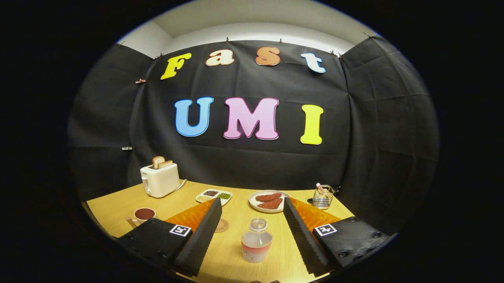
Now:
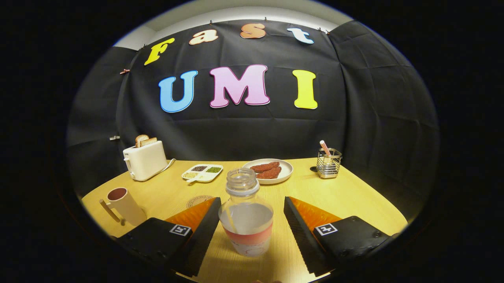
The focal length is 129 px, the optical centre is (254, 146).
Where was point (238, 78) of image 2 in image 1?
[251, 111]
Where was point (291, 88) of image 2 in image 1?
[299, 124]
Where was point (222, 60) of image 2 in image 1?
[237, 89]
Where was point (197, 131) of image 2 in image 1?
[209, 158]
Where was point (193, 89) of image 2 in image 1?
[208, 117]
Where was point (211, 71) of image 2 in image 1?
[226, 101]
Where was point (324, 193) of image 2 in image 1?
hidden
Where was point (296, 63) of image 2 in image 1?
[306, 96]
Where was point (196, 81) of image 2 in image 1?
[212, 109]
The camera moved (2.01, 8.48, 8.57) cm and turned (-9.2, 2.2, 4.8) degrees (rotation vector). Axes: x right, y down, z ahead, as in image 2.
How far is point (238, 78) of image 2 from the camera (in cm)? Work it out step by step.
In image 1: (251, 111)
Lens distortion: too large to triangulate
Estimated depth ≈ 64.7 cm
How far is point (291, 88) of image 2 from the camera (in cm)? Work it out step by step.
In image 1: (299, 124)
Lens distortion: too large to triangulate
Estimated depth ≈ 66.4 cm
